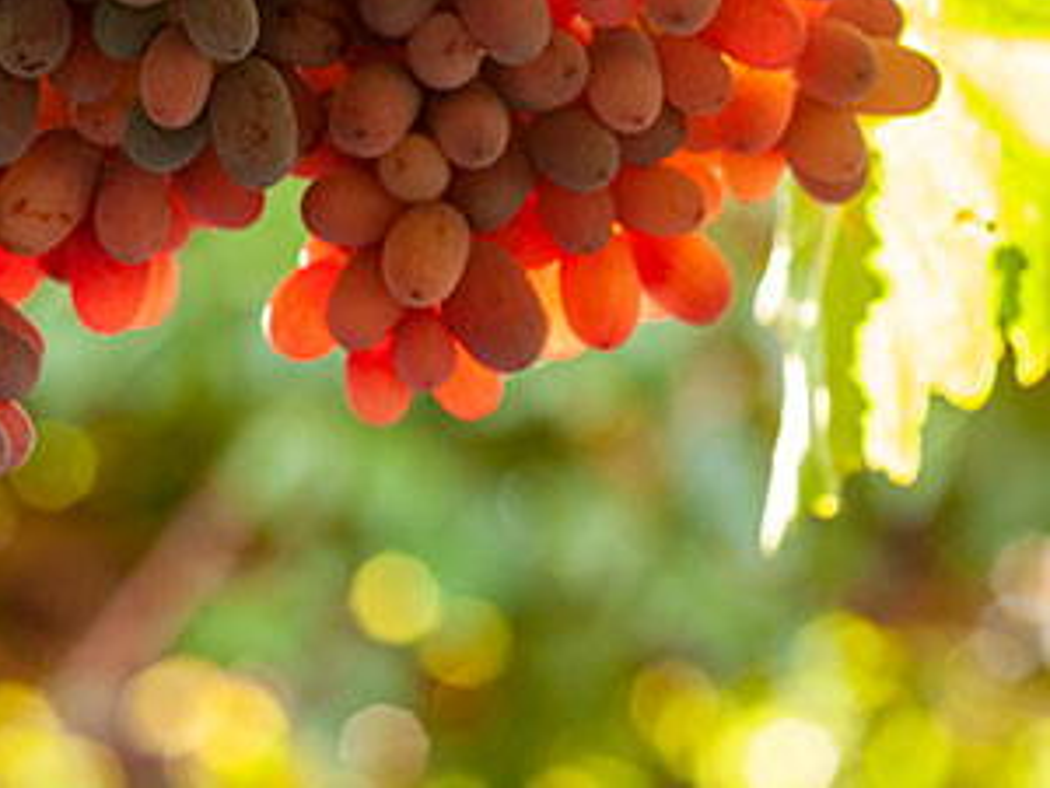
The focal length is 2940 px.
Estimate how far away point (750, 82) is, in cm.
51.2
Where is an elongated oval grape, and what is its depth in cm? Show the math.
Position in the image: (495, 309)
Endpoints: (474, 239), (516, 369)
Size in the image = √((516 − 474)² + (369 − 239)²) = 137 px
Physical size ≈ 2.3 cm
Distance = focal length × physical size / size in the image = 2940 × 2.3 / 137 = 49.4 cm
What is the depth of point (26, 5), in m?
0.461
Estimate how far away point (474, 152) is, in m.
0.479
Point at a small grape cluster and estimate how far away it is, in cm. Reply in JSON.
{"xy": [565, 85], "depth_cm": 48.3}
